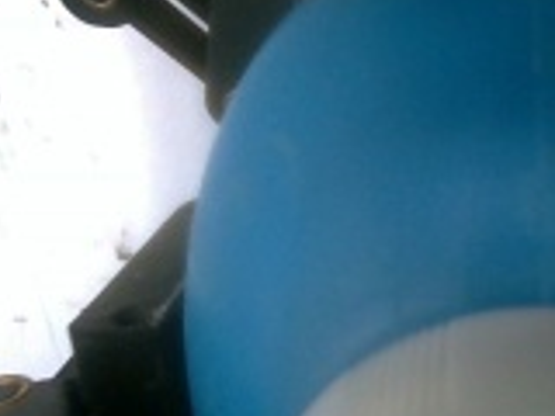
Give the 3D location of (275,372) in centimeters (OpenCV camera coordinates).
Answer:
(0.0, 1.4, 6.7)

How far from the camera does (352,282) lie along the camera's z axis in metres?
0.06

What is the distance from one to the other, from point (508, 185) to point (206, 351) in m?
0.03

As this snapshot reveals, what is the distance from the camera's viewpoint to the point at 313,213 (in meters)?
0.07

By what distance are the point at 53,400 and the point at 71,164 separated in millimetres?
246

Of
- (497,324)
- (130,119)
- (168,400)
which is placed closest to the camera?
(497,324)

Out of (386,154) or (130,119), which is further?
(130,119)

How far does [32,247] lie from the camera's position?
1.072ft

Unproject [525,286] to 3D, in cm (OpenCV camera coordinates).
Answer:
(2.0, 0.6, 5.8)

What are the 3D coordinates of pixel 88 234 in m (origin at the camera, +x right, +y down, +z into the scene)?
(-0.072, 0.010, 0.319)

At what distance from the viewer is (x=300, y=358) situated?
2.58 inches

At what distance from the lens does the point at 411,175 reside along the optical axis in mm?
61

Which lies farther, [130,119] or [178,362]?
[130,119]

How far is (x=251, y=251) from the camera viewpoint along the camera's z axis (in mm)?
70

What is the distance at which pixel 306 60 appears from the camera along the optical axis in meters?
0.07

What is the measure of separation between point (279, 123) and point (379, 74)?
0.035 ft

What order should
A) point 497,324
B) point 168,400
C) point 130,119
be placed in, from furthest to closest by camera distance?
point 130,119 → point 168,400 → point 497,324

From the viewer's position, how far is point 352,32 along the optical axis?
6.8 centimetres

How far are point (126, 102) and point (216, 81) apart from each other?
200mm

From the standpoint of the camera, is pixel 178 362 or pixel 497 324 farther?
pixel 178 362

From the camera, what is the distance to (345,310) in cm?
6.3

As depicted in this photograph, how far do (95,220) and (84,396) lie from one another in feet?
0.80

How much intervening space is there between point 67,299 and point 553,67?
0.970 ft
